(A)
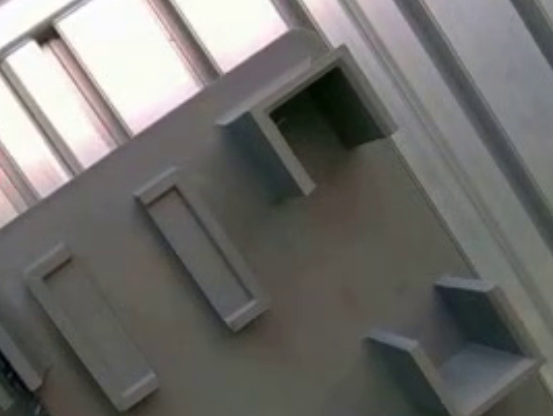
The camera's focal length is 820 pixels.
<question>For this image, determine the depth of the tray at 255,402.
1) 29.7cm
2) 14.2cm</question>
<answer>1</answer>
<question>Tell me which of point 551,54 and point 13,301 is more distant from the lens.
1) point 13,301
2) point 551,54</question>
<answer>2</answer>
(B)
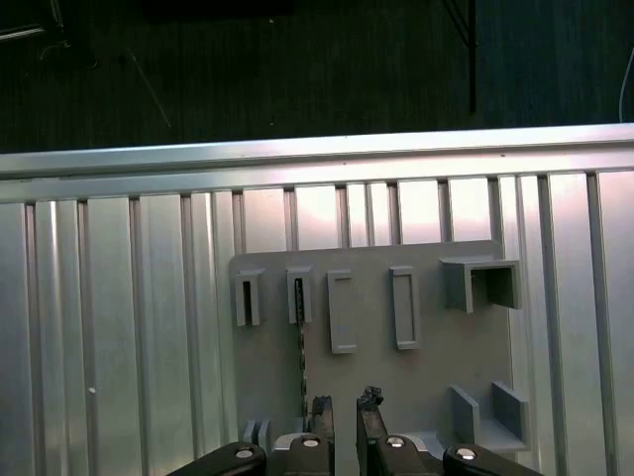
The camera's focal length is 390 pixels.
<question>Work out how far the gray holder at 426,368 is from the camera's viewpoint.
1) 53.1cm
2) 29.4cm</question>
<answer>2</answer>
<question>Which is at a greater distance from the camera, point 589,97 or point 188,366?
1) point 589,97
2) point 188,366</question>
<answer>1</answer>
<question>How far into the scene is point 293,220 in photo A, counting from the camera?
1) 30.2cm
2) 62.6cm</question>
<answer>1</answer>
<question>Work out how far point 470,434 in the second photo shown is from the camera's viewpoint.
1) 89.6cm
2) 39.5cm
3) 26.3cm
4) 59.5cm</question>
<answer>3</answer>
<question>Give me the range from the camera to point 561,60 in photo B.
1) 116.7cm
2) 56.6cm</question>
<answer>1</answer>
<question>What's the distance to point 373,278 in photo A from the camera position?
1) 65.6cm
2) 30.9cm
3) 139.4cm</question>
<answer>2</answer>
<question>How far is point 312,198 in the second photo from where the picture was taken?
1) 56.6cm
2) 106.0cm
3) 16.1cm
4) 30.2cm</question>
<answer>4</answer>
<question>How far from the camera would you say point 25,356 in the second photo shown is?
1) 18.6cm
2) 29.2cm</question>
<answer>2</answer>
